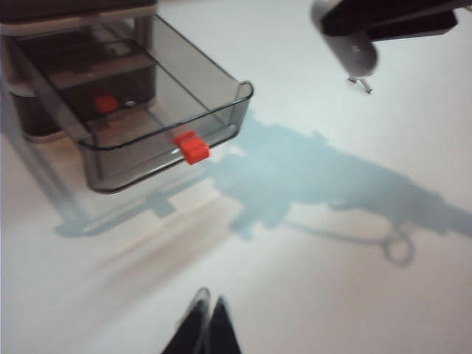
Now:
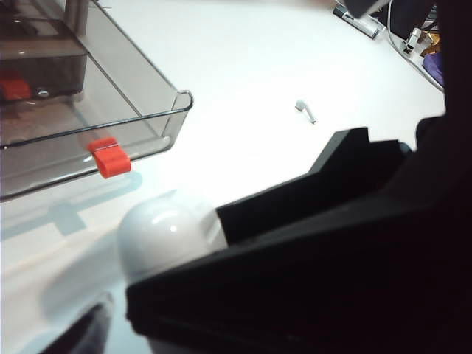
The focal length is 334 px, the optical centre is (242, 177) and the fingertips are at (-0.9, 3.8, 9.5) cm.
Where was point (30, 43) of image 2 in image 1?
[111, 63]
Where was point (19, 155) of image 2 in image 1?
[123, 154]
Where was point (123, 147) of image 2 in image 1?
[200, 138]
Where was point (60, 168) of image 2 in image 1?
[154, 161]
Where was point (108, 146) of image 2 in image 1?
[189, 138]
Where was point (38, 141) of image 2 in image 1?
[141, 139]
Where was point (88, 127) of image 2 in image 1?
[173, 124]
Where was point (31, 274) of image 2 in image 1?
[141, 250]
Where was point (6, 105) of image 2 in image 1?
[99, 118]
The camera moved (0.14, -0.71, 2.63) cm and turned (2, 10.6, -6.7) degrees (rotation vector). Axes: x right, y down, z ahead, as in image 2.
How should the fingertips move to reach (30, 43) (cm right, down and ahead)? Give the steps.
In image 1: (111, 63)
Lens distortion: small
With the camera's turn undone = (111, 63) rotated by (-2, -10.6, 6.7) degrees = (51, 47)
Shift in x = 51 - 30 = 21 px
Pixels from centre = 51 - 242 = -191 px
Depth = (focal length * move right - pixels from centre * move ahead) / shift = (334 * 0.14 - (-191) * 2.63) / 21 = (46.76 - (-502.33)) / 21 = 549.09 / 21 = 26.1 cm
Right of the camera = (x - centre x) * depth / focal length = (30 - 242) * 26.1 / 334 = -16.6 cm
Down from the camera = (y - centre y) * depth / focal length = (43 - 177) * 26.1 / 334 = -10.5 cm
From the fingertips = (right, down, depth) - fingertips = (-16.6, -10.5, 26.1) - (-0.9, 3.8, 9.5) = (-15.7, -14.3, 16.6) cm
Between the fingers? no
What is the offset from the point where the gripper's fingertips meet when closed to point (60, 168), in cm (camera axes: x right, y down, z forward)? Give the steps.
In image 1: (154, 161)
Lens distortion: small
With the camera's turn undone = (154, 161) rotated by (-2, -10.6, 6.7) degrees = (86, 157)
Shift in x = 86 - 60 = 26 px
Pixels from centre = 86 - 242 = -156 px
Depth = (focal length * move right - pixels from centre * move ahead) / shift = (334 * 0.14 - (-156) * 2.63) / 26 = (46.76 - (-410.28)) / 26 = 457.04 / 26 = 17.6 cm
Right of the camera = (x - centre x) * depth / focal length = (60 - 242) * 17.6 / 334 = -9.6 cm
Down from the camera = (y - centre y) * depth / focal length = (168 - 177) * 17.6 / 334 = -0.5 cm
From the fingertips = (right, down, depth) - fingertips = (-9.6, -0.5, 17.6) - (-0.9, 3.8, 9.5) = (-8.7, -4.3, 8.1) cm
Between the fingers? no
